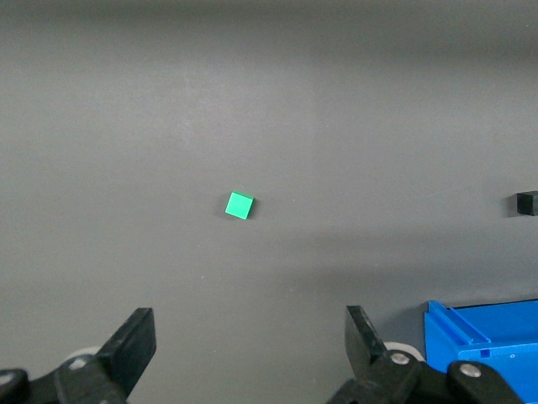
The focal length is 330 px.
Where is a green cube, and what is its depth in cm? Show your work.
Pixel: (239, 204)
Edge pixels: (235, 216), (243, 193)
Size in pixels = sqrt((243 - 235)^2 + (216 - 193)^2) = 24 px
Physical size: about 4.1 cm
Depth = focal length * physical size / size in pixels = 330 * 4.1 / 24 = 56.4 cm
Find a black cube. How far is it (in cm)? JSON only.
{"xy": [524, 204], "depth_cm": 54.7}
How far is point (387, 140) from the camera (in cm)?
54.7
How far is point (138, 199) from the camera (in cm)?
56.4
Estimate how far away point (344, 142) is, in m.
0.548
